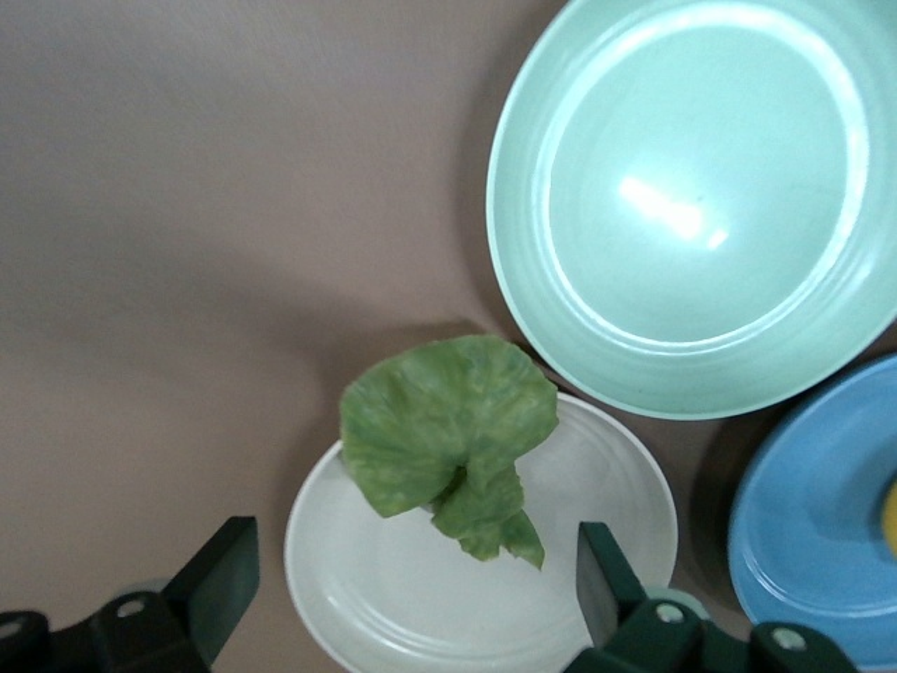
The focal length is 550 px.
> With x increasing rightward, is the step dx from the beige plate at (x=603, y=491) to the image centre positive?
no
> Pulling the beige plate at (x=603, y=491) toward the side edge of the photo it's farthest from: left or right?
left
